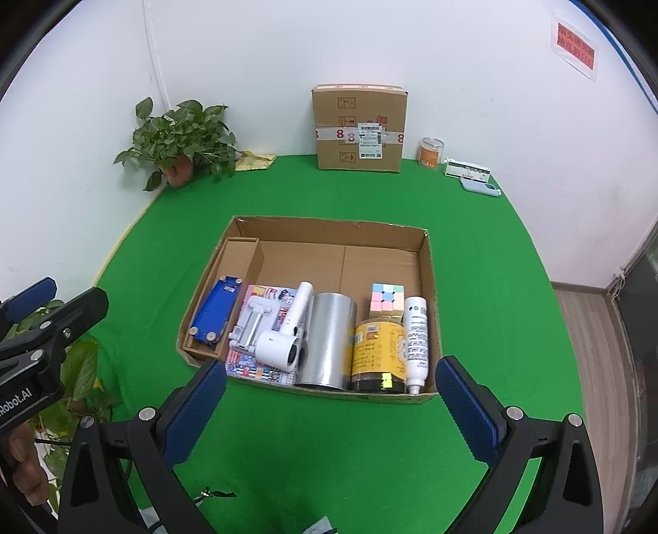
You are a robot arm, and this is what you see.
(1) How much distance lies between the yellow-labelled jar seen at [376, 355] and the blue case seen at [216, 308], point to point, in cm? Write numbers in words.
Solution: Thirty-one centimetres.
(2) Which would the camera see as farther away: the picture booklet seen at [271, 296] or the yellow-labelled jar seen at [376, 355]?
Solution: The picture booklet.
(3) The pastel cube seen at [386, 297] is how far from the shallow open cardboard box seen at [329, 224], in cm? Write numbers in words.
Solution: Twenty-three centimetres.
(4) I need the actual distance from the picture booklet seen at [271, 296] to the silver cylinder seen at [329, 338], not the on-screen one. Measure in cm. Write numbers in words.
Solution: Sixteen centimetres.
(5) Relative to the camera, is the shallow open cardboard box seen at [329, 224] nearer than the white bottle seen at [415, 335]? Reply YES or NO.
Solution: NO.
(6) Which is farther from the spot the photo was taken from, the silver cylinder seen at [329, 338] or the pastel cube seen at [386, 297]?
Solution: The pastel cube.
